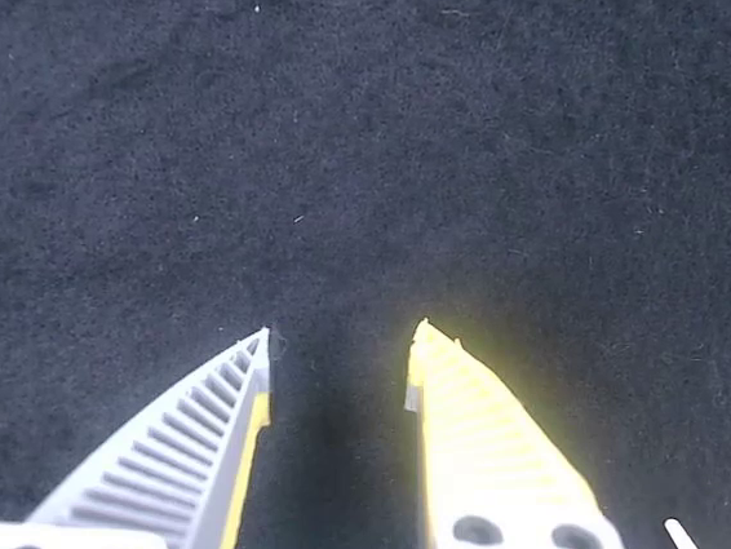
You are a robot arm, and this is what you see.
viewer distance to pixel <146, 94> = 15 centimeters.
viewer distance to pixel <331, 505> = 16 centimeters.
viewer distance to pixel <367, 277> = 16 centimeters.
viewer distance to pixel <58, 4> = 14 centimeters.
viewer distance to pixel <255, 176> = 15 centimeters.
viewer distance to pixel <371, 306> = 16 centimeters.
